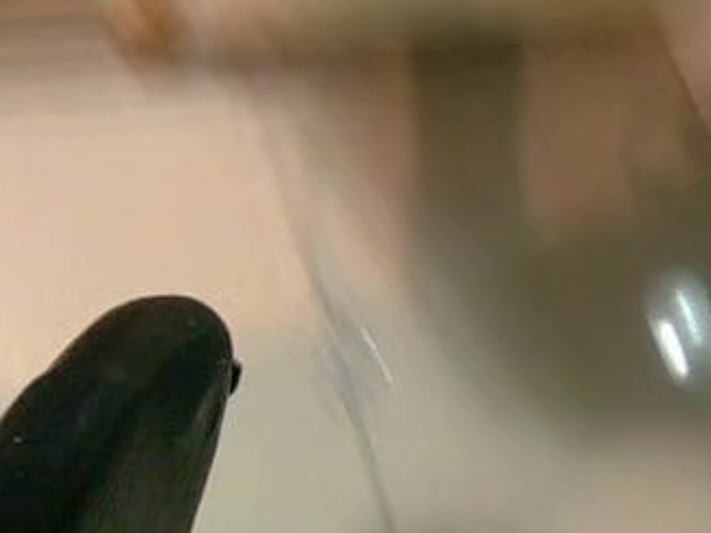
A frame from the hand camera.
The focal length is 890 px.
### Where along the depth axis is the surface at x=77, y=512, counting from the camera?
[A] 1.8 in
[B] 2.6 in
[B]

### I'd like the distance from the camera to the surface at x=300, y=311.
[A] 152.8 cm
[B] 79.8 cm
[B]

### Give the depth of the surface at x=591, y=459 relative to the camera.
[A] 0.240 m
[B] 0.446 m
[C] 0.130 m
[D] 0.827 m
[D]

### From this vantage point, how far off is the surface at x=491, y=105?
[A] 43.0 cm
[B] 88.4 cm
[B]

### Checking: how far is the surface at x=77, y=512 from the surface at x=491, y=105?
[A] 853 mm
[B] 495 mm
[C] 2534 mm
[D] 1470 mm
[A]

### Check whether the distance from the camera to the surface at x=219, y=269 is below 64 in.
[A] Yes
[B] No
[A]

